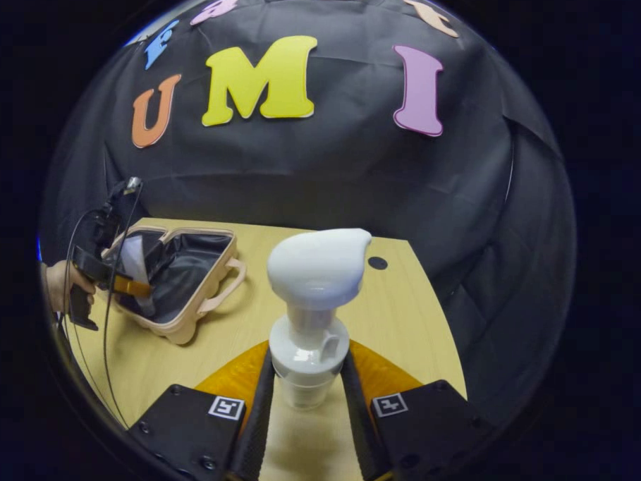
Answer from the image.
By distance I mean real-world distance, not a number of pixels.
The segment joining point (x=414, y=173) and point (x=423, y=312) has a length of 46.8 centimeters.
The Euclidean distance from the case near (x=207, y=300) to the pump bottle near (x=313, y=300) measures 38.6 centimeters.
The pump bottle near (x=313, y=300) sits 7.2 centimeters from the camera.
The depth of point (x=196, y=214) is 75.8 centimeters.
Of point (x=301, y=183) and point (x=443, y=346), the camera is farther from point (x=301, y=183).
Relative to the camera, the case near (x=207, y=300) sits at a depth of 38.2 centimeters.
From the viewpoint of this photo, point (x=414, y=173) is 66.4 centimeters away.
The camera's distance to point (x=475, y=329) comes out to 83.5 centimeters.
